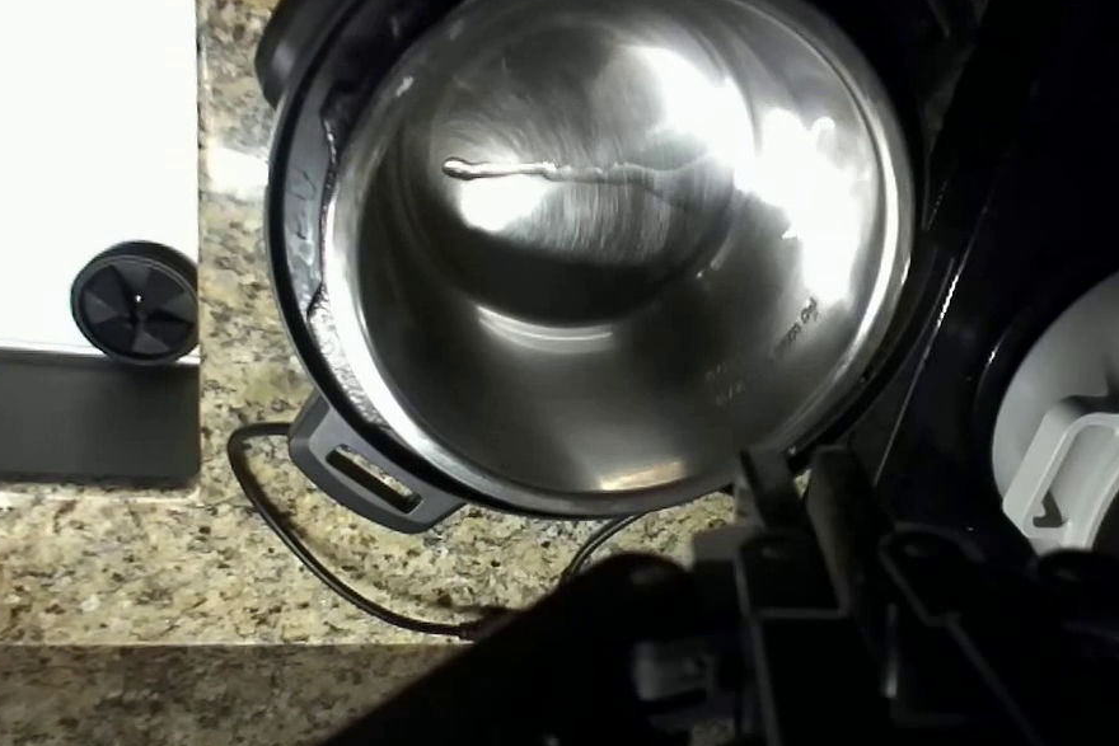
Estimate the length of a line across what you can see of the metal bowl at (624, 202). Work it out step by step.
Actual size ≈ 19.7 cm
Edges: (323, 241), (909, 241)
Apparent size = 909 − 323 = 586 px
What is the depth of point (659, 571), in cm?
12.4
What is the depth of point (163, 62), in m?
0.570
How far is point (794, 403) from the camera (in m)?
0.367
